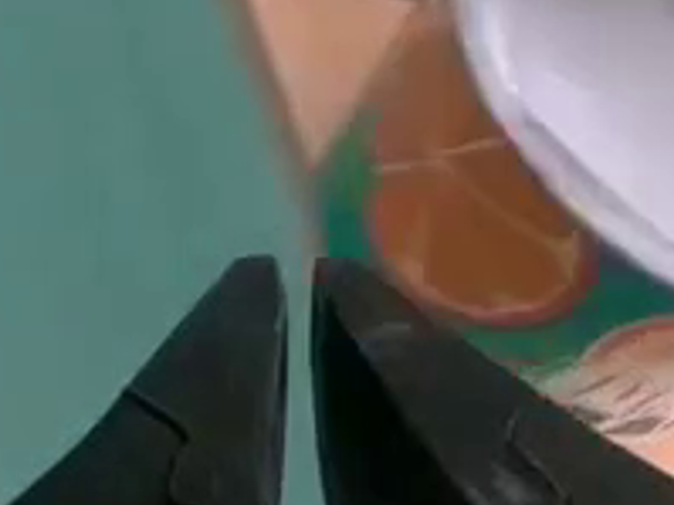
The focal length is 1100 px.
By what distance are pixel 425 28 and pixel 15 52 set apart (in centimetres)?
22.1

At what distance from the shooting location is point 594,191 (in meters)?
0.124

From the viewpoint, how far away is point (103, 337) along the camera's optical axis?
0.980ft

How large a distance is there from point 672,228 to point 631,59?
0.84 inches

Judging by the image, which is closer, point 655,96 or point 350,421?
point 350,421

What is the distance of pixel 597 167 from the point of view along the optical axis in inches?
4.93

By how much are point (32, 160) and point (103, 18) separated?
0.057 metres

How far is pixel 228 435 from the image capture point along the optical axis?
2.81 inches

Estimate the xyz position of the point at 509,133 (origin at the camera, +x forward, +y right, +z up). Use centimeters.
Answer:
(12.5, 1.9, 1.3)

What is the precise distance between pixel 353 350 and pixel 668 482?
2.6 centimetres

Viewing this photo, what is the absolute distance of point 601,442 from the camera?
7.3 centimetres

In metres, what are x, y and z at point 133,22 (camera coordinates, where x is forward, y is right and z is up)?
(0.345, -0.065, 0.074)

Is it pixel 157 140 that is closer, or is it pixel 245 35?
pixel 245 35

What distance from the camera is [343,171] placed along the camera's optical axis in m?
0.161

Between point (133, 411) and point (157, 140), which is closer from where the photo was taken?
point (133, 411)

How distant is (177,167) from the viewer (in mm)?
328

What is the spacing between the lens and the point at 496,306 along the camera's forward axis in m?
0.142

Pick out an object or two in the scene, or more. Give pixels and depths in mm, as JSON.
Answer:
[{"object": "orange-labelled can", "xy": [662, 171], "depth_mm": 127}]
